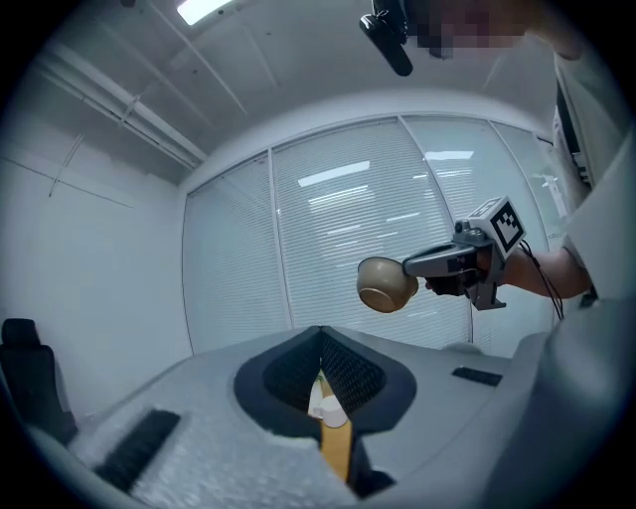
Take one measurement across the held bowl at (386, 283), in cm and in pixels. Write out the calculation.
Physical span: about 8.4 cm
Edges: (363, 303), (402, 264)
Span in pixels = sqrt((402 - 363)^2 + (303 - 264)^2) = 55 px
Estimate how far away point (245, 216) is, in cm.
106.9
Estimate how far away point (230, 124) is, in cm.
135.8
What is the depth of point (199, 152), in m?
1.234
